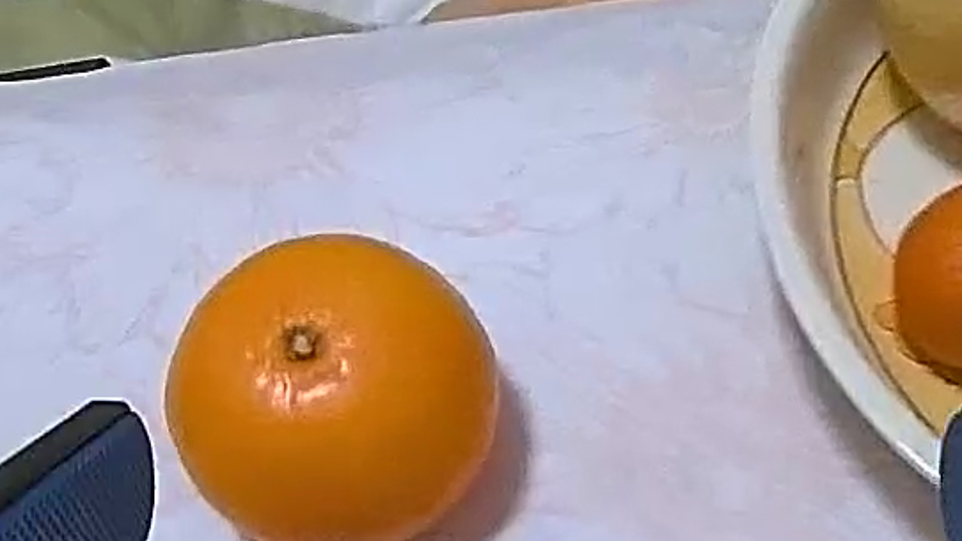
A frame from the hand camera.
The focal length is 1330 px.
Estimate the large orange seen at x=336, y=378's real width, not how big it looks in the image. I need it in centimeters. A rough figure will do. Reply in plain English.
Close to 6 centimeters.
